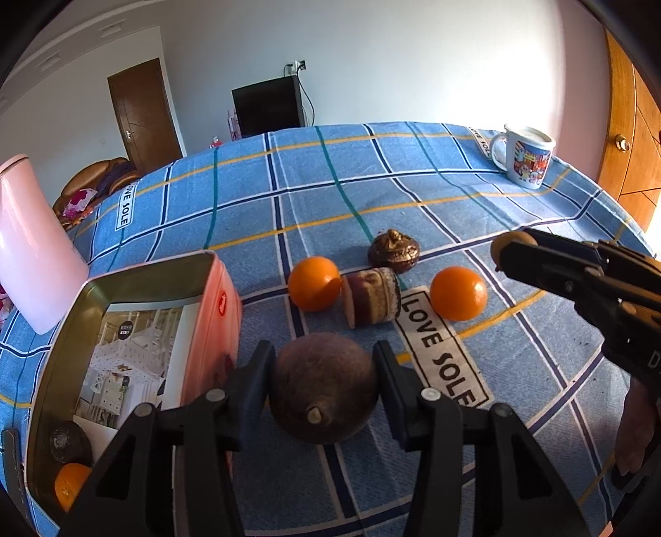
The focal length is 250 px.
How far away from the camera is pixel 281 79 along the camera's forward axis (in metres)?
1.159

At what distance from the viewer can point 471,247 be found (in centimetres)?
20.2

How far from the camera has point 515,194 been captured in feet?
0.929

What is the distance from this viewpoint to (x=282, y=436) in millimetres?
112

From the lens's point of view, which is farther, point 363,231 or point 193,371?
point 363,231

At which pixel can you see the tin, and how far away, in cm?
(145, 281), 16.4 cm

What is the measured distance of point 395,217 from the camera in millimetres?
243

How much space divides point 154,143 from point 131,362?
14.478ft

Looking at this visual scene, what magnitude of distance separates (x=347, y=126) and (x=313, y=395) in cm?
38.3

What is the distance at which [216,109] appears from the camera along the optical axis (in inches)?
83.30

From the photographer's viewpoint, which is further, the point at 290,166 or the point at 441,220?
the point at 290,166

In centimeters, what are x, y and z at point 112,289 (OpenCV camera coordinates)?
(-18.5, 0.6, 16.6)

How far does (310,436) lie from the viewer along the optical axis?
8.8 centimetres

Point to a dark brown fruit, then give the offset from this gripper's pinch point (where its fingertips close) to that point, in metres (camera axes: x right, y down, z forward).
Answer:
(324, 386), offset (0.001, 0.003, -0.044)

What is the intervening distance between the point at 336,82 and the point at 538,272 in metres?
1.587

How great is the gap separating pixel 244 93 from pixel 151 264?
195.2 cm

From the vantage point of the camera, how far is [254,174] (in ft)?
0.997

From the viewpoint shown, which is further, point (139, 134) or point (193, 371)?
point (139, 134)

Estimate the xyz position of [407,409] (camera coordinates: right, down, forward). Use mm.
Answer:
(27, 41, 71)
